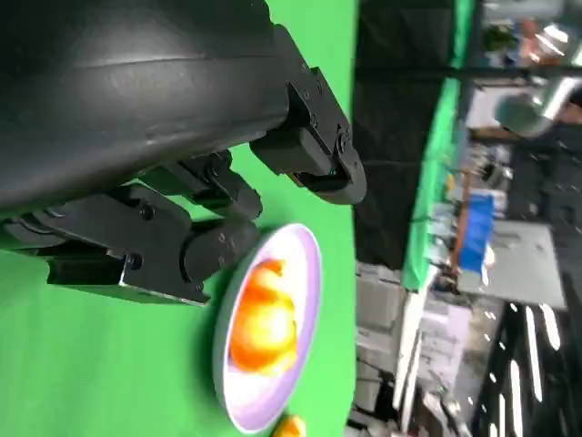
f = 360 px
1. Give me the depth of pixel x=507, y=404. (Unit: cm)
423.6 cm
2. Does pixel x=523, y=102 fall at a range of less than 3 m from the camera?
yes
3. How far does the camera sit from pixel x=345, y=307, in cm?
64.3 cm
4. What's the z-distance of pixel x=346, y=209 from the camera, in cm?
57.5 cm
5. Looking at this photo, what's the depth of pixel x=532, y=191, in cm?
216.3 cm
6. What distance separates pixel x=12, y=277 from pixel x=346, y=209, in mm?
474 mm
